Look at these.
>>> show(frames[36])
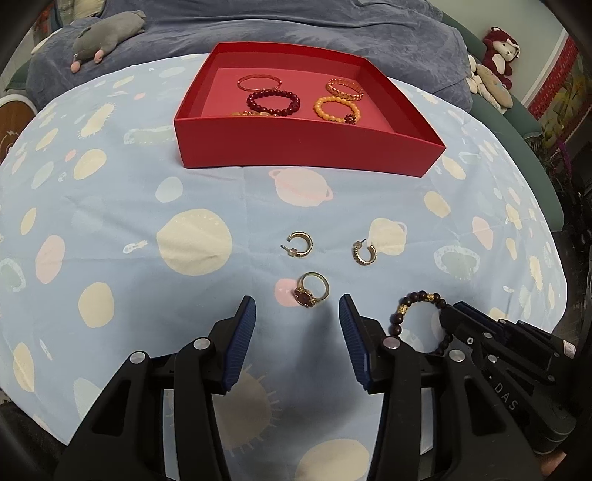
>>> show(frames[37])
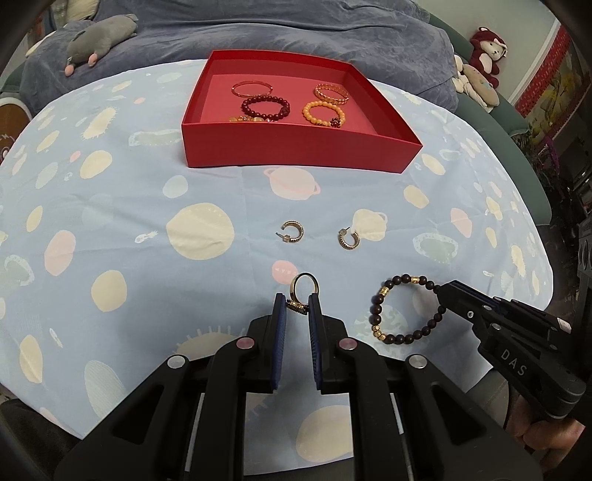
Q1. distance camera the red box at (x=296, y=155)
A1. 20.1 centimeters

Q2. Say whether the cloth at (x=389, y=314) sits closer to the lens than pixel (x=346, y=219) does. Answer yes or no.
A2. yes

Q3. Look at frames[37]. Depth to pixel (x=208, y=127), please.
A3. 15.3 centimeters

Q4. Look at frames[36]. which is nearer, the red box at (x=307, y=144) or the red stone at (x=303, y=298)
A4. the red stone

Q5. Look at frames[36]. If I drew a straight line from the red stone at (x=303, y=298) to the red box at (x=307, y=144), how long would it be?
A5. 11.3 centimeters

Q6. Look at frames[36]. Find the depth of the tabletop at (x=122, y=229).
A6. 13.3 centimeters

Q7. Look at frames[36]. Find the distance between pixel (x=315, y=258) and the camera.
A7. 15.3 centimeters

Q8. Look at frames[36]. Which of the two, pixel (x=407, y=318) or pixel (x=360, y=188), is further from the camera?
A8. pixel (x=360, y=188)

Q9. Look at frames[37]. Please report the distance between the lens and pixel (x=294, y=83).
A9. 30.8 centimeters

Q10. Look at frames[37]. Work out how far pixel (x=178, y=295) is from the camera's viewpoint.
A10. 13.7 centimeters

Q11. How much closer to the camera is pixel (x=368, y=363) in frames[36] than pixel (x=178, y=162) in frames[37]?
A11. 11.5 centimeters

